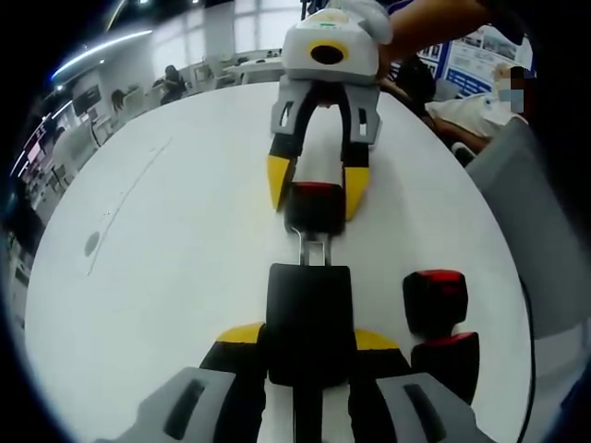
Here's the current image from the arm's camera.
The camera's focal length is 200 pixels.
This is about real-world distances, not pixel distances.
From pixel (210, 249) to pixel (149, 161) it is 26 cm.
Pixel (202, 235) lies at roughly 17 cm from the camera.
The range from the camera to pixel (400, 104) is 45 cm.
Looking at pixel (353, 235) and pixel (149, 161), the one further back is pixel (149, 161).
